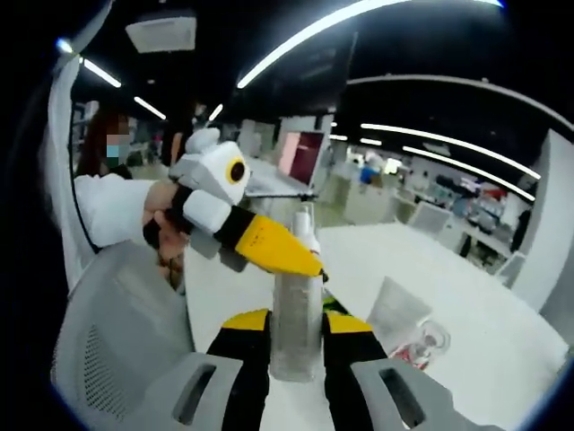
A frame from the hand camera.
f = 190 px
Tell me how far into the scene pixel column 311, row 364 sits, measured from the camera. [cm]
8.1cm.
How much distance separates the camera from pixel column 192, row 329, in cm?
24.3cm.
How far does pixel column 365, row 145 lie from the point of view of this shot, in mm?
4555mm.
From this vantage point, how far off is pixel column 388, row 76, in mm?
2115mm.
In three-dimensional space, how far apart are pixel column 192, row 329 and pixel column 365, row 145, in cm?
526.5cm.
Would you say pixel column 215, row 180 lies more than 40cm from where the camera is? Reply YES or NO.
NO.
